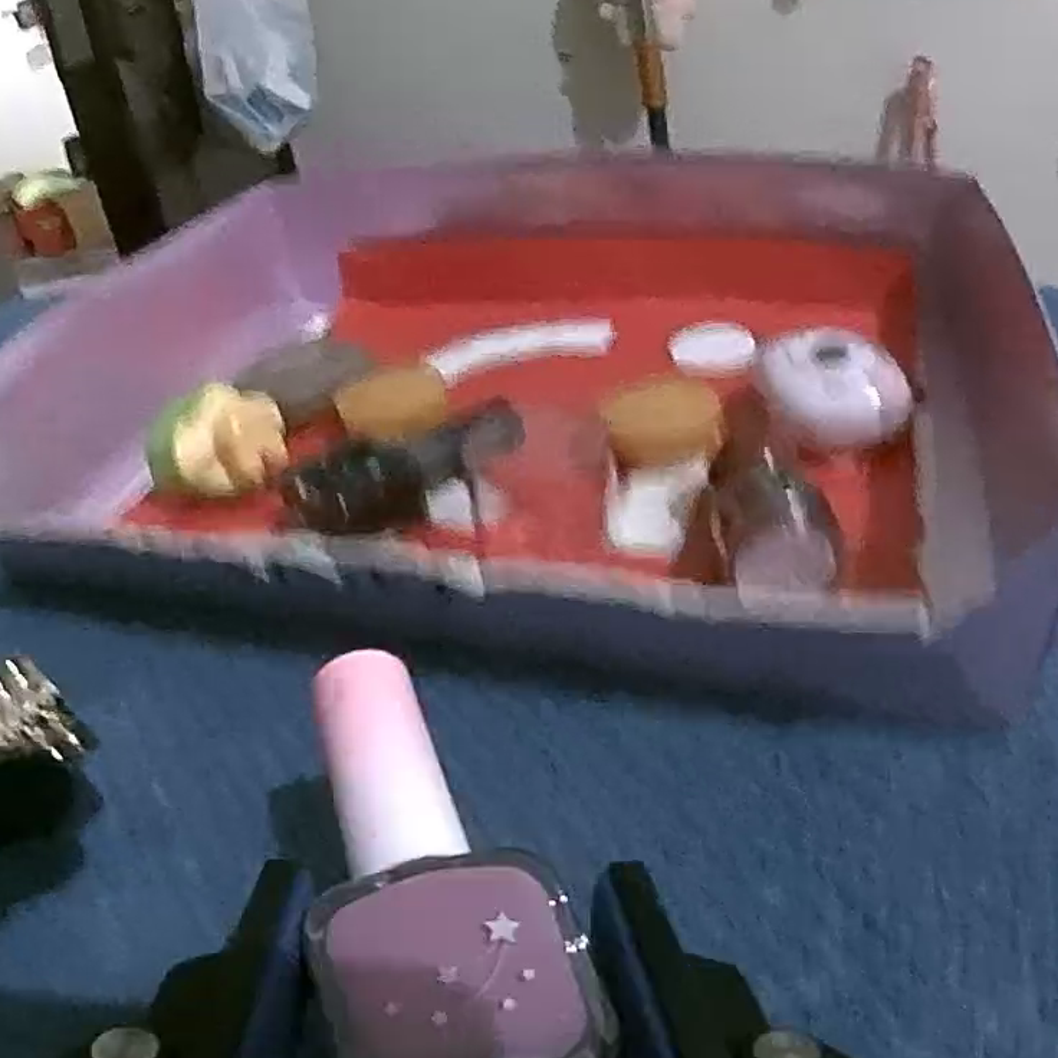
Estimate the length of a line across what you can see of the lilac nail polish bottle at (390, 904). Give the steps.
True size ~ 3.1 cm
Endpoints: (305, 926), (544, 867)
Apparent size = sqrt((544 - 305)**2 + (926 - 867)**2) = 246 px
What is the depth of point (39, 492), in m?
0.293
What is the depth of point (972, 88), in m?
0.885
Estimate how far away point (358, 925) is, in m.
0.104
